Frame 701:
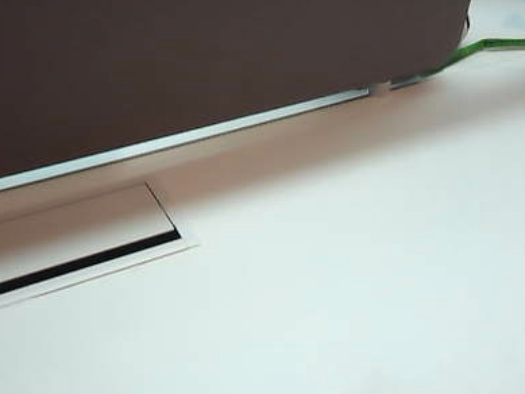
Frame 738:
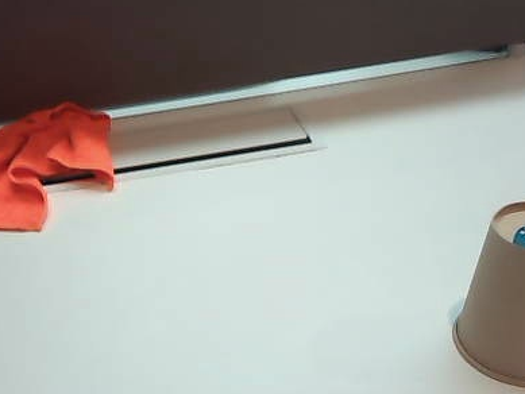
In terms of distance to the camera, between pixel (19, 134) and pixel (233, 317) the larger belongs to pixel (19, 134).
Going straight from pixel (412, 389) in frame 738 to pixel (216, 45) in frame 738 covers 0.454 metres.
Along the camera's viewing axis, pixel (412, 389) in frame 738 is 0.388 metres out.
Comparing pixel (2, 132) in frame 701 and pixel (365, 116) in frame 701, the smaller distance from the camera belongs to pixel (2, 132) in frame 701.
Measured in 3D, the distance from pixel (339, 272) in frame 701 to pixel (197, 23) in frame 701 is 0.254 metres.
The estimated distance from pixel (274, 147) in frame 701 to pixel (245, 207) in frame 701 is 0.104 metres.
